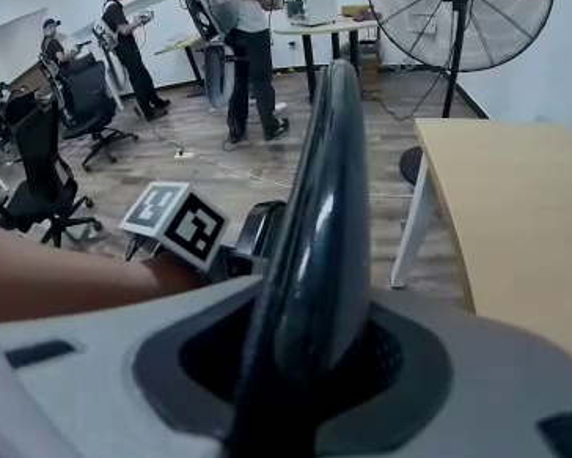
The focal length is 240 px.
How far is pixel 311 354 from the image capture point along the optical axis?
73mm

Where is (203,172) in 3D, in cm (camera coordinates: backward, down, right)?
(-174.0, -41.3, -63.6)

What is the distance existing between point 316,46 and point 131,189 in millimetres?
2627

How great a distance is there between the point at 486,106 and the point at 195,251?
2294mm

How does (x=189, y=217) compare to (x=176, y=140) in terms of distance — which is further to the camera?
(x=176, y=140)

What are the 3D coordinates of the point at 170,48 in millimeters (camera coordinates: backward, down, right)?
(-2150, -2058, -1438)

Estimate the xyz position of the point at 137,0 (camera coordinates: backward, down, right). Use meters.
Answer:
(-2.076, -3.048, -2.231)

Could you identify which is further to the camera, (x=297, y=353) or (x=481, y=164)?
(x=481, y=164)

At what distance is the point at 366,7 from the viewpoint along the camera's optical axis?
1.362 m

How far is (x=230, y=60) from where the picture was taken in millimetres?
1297

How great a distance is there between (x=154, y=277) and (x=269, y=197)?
1.267 metres

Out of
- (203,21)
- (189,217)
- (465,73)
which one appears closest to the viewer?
(189,217)

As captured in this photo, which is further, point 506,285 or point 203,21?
point 203,21

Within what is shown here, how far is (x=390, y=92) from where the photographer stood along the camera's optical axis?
2.004m

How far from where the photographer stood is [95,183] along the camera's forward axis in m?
1.966

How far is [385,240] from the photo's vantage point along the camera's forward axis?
1.150 metres

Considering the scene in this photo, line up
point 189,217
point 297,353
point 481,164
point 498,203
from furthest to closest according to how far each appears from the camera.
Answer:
point 481,164, point 498,203, point 189,217, point 297,353

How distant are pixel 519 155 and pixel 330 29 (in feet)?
5.186

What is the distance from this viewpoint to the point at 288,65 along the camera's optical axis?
2.660 meters

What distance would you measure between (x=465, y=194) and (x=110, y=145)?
3309 millimetres

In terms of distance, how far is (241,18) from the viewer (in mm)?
1054

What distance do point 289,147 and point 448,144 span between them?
4.765 ft

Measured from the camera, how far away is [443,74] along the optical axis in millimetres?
2034
